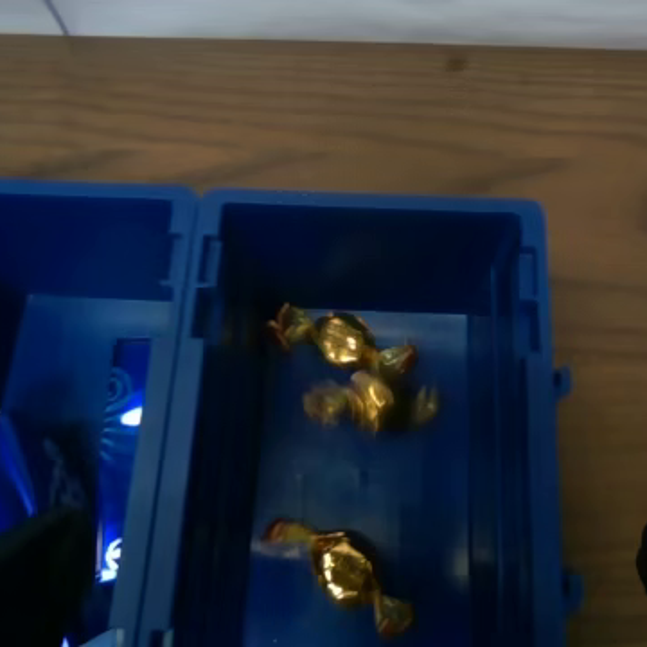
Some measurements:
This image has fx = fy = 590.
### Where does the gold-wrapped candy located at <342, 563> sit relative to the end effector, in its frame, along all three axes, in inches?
0.5 left, then 3.6 down, then 2.6 forward

